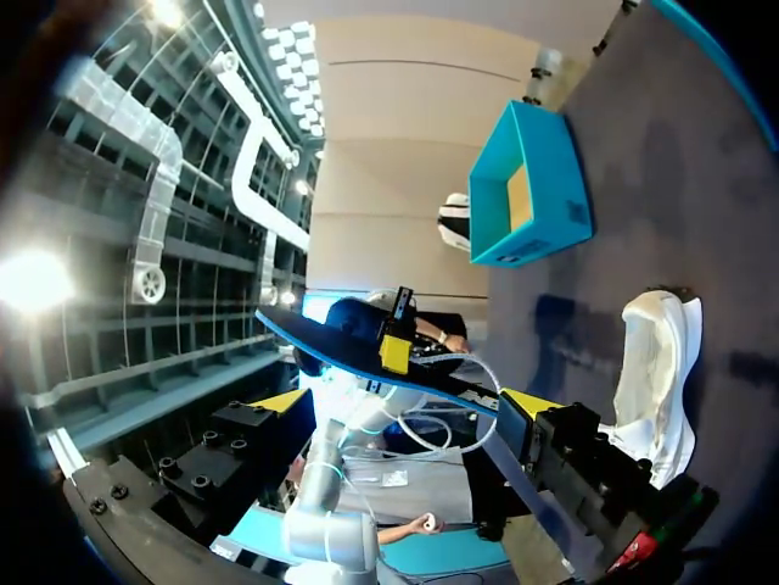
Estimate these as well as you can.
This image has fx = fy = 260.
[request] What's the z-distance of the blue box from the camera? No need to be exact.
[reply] About 38 centimeters from the camera.
